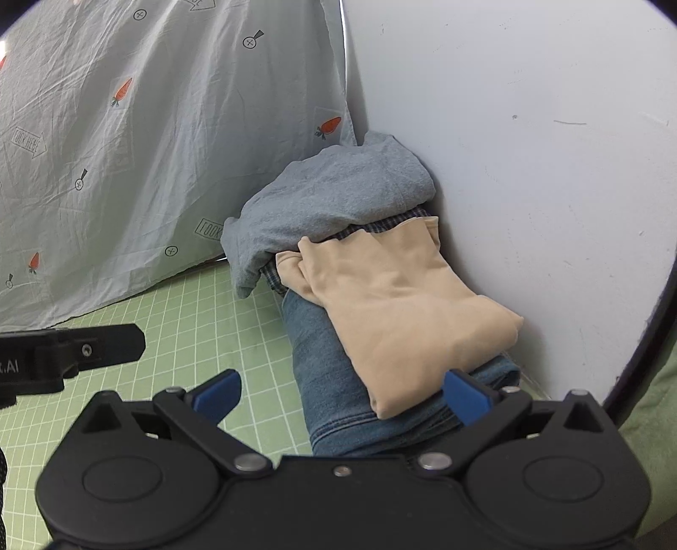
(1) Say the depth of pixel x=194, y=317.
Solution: around 52.2 cm
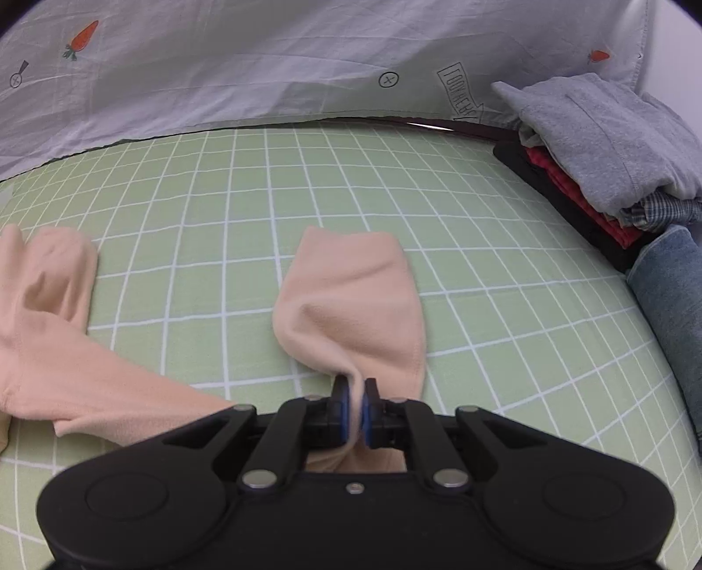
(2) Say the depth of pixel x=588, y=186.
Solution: around 24.6 cm
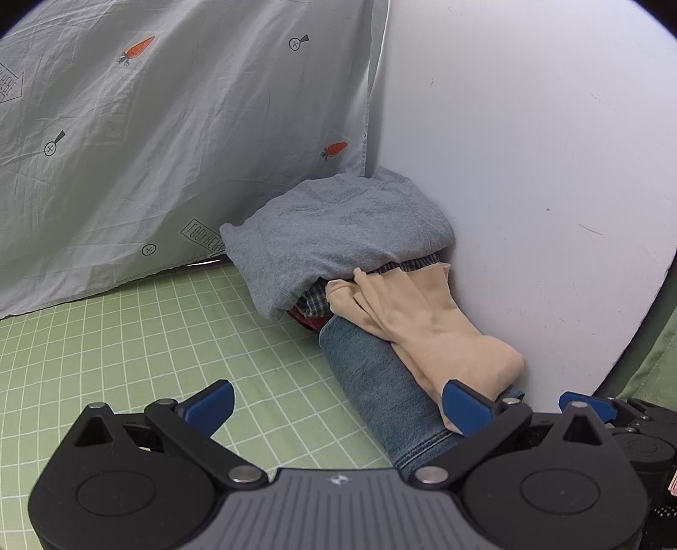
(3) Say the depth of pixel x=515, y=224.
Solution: around 39.1 cm
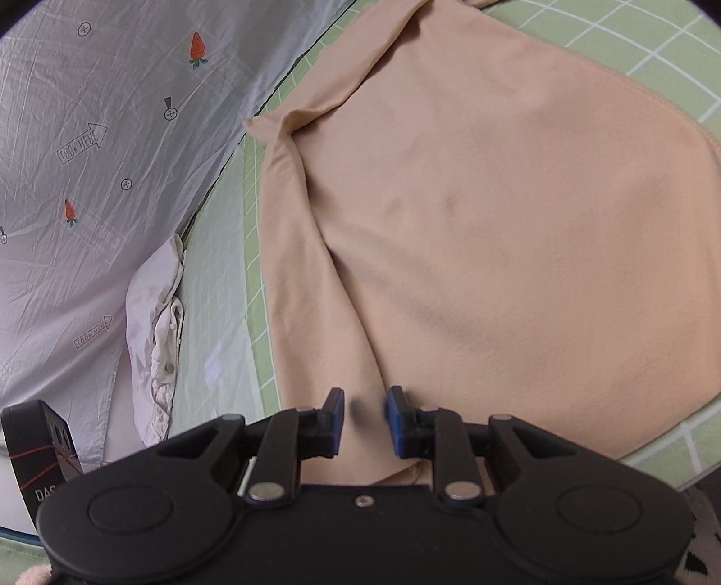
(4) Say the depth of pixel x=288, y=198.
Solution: around 25.5 cm
